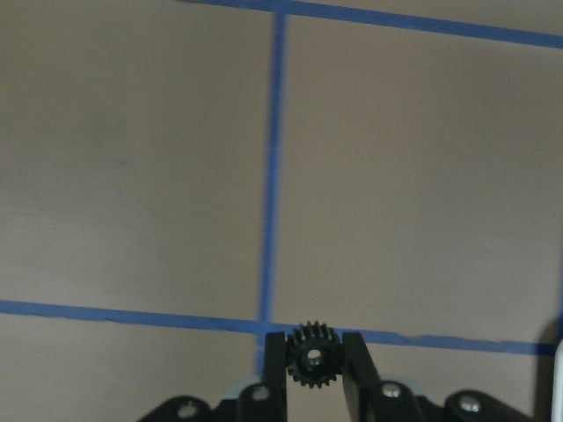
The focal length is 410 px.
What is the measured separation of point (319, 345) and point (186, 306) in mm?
189

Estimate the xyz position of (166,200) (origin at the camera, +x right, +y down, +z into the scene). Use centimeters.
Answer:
(-8.6, -0.8, 30.2)

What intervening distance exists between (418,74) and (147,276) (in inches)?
9.92

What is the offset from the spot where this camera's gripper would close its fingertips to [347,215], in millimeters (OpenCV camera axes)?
(37, -54, 149)

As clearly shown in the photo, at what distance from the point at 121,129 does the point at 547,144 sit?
12.63 inches

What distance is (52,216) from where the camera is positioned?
0.983ft

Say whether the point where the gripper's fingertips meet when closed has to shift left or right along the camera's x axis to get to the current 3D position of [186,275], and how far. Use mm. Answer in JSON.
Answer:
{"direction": "left", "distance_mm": 85}

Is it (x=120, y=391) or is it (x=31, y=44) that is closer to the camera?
(x=31, y=44)

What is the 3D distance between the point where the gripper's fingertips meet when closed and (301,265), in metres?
0.151

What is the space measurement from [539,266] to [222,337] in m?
0.253

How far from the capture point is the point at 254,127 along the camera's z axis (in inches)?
11.87

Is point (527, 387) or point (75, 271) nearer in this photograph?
point (75, 271)

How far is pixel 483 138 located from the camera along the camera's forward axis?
31.0cm

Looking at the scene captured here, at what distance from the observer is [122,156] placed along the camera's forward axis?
0.980ft

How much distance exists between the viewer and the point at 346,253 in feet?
1.021

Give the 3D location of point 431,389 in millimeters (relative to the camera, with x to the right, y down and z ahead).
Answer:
(117, 141, 322)

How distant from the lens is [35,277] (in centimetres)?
30.2

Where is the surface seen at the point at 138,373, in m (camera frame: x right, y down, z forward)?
(-0.110, 0.123, 0.311)

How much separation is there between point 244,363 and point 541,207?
259 millimetres

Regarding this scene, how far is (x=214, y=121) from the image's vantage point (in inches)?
11.81

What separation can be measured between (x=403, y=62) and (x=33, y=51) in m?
0.267

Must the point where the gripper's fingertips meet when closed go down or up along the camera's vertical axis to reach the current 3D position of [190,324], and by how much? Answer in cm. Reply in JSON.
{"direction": "down", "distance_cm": 2.9}

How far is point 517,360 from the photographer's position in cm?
32.4

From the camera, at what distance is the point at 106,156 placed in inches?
11.74
